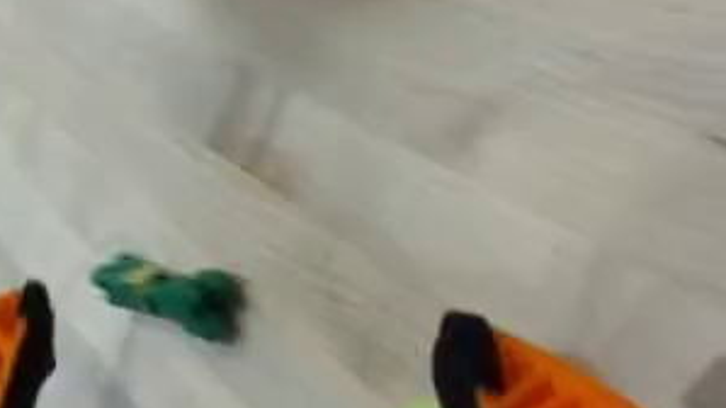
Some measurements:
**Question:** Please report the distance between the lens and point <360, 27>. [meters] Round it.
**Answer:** 0.41 m.

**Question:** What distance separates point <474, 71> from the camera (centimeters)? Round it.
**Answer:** 36 cm.

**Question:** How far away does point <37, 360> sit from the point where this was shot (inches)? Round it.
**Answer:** 7 in.

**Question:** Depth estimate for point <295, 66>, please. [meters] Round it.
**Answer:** 0.43 m.

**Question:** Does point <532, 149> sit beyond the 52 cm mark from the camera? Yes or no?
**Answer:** No.

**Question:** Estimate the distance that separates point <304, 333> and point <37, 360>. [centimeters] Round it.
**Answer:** 22 cm.

